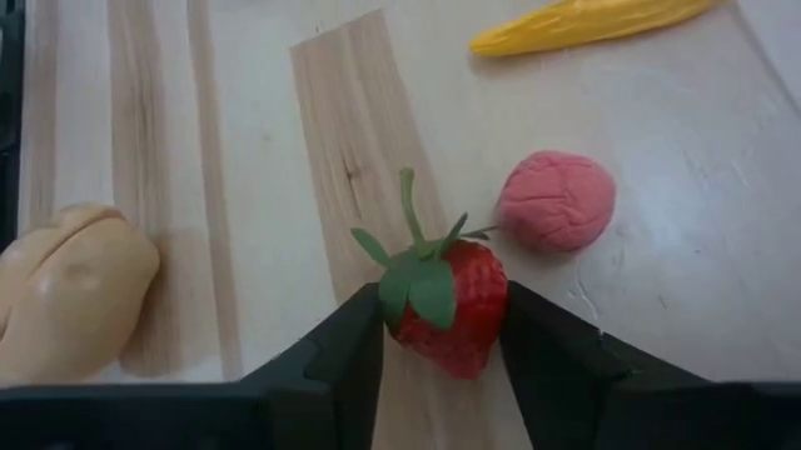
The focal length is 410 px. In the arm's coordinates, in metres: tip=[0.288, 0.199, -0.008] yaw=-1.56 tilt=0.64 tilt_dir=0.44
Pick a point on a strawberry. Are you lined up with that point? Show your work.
Strawberry: at (446, 304)
Going straight down, the gripper lands at: (441, 296)
Error right in the image ≈ 0.005 m
Error up in the image ≈ -0.003 m
Image right, in the arm's axes = (cos(yaw), sin(yaw)) = (cos(-1.56), sin(-1.56)) = (0.011, -1.000)
Image up, in the arm's axes = (-sin(yaw), cos(yaw)) = (1.000, 0.011)
Move = error right × image right + error up × image up = 0.005 × (0.011, -1.000) + (-0.003) × (1.000, 0.011) = (-0.003, -0.005) m
New position = tip + move = (0.288, 0.199) + (-0.003, -0.005) = (0.285, 0.194) m
Distance to move = √((-0.003)² + (-0.005)²) = 0.006 m
Lined up (within 0.02 m)? 0.006 < 0.02, so yes
